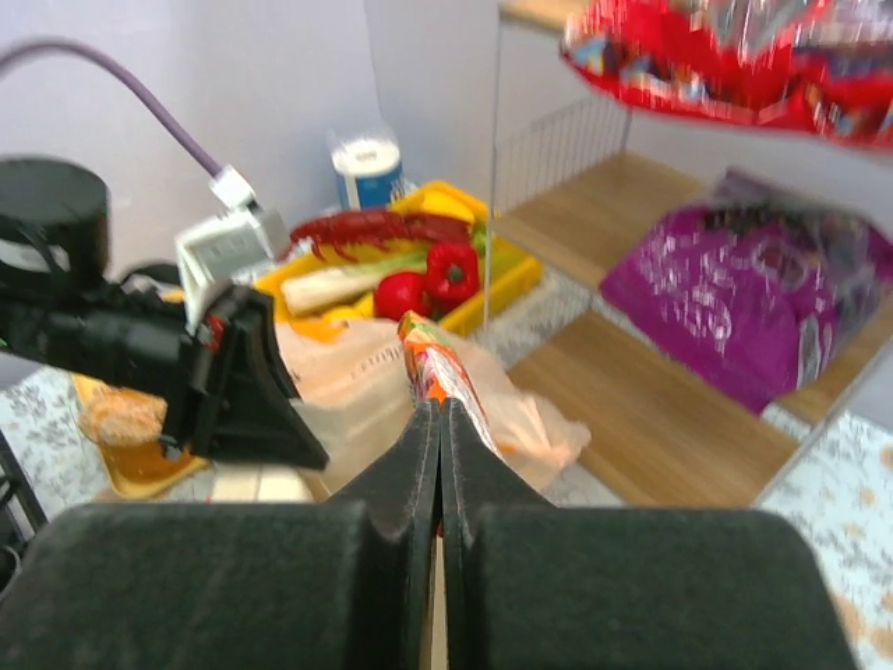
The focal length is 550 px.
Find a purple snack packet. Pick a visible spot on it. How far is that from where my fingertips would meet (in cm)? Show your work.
Where the fingertips would meet: at (441, 411), depth ≈ 14.9 cm
Purple snack packet: at (755, 279), depth ≈ 31.9 cm
Forward = object depth − fingertip depth = 31.9 − 14.9 = 17.0 cm
Right of the fingertips ≈ 18.2 cm
Down from the fingertips ≈ -5.5 cm
Distance = √(forward² + right² + down²) = √(17.0² + 18.2² + (-5.5)²) = 25.5 cm
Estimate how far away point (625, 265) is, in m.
0.353
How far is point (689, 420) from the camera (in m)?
0.609
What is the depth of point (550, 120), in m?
0.473
